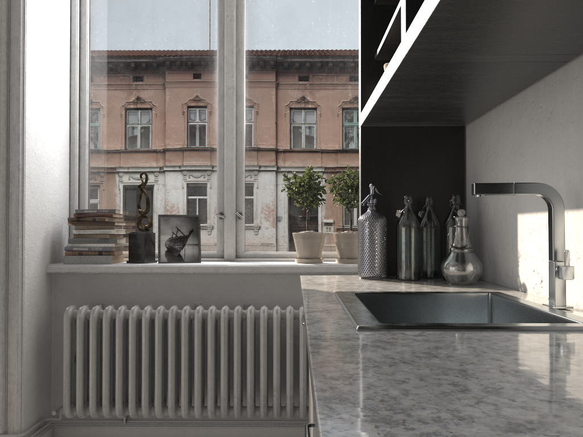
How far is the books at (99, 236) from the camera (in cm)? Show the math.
Edges: (73, 235), (124, 235)
True span ≈ 27.0 cm
Apparent span = 124 - 73 = 51 px
Focal length ≈ 500 px
Depth = focal length × true span / apparent span = 500 × 27.0 / 51 = 264.7 cm
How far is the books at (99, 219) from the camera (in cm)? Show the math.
Edges: (68, 219), (123, 219)
True span ≈ 29.4 cm
Apparent span = 123 - 68 = 55 px
Depth = focal length × true span / apparent span = 500 × 29.4 / 55 = 267.3 cm
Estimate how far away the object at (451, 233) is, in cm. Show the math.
Edges: (459, 195), (442, 263)
True span ≈ 24.7 cm
Apparent span = √((459 - 442)² + (263 - 195)²) = 70 px
Depth = focal length × true span / apparent span = 500 × 24.7 / 70 = 176.4 cm
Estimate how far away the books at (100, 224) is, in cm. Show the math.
Edges: (68, 223), (125, 223)
True span ≈ 30.5 cm
Apparent span = 125 - 68 = 57 px
Depth = focal length × true span / apparent span = 500 × 30.5 / 57 = 267.5 cm
